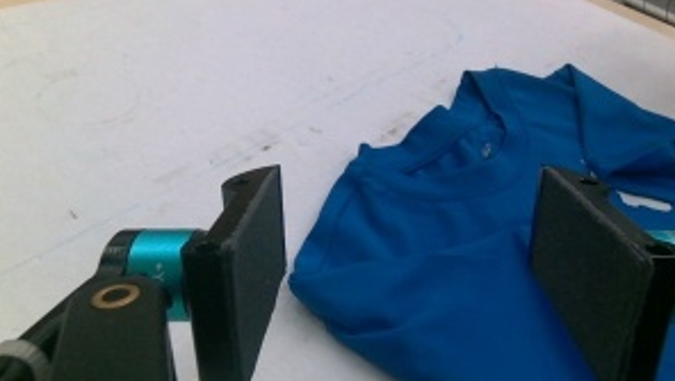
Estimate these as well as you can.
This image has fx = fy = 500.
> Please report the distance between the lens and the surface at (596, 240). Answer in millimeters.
Approx. 82 mm
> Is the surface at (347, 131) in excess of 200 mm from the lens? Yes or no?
Yes
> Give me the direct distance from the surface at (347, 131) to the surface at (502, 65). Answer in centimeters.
Approx. 16.4 cm
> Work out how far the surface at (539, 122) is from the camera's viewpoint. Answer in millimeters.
Approx. 313 mm
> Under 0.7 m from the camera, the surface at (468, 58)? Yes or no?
Yes
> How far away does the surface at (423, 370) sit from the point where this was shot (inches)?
Approx. 6.7 in
